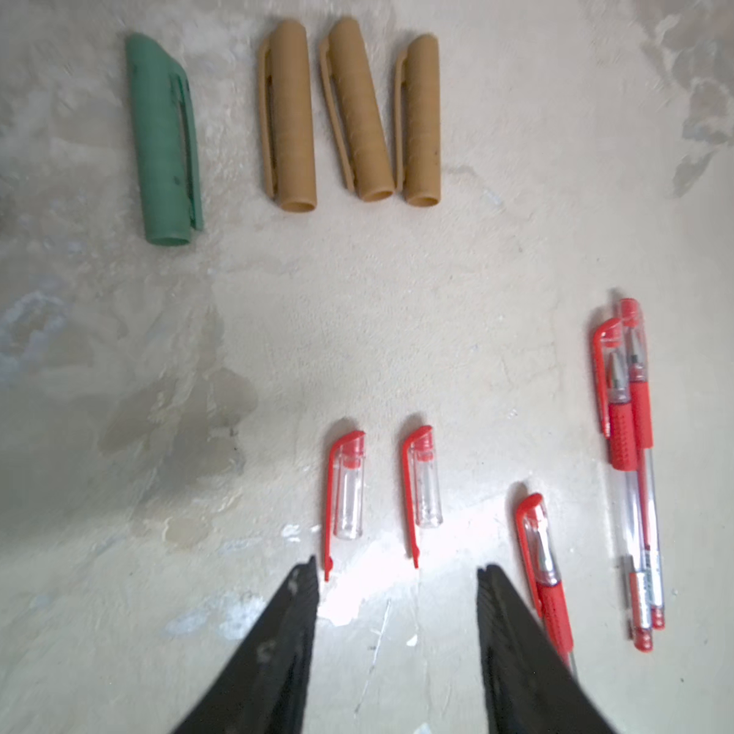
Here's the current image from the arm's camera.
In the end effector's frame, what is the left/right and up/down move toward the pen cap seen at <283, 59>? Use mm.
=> left by 36 millimetres; up by 109 millimetres
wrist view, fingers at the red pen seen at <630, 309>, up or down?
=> up
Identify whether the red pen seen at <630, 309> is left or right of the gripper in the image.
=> right
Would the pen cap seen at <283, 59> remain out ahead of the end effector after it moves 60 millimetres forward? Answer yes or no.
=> yes
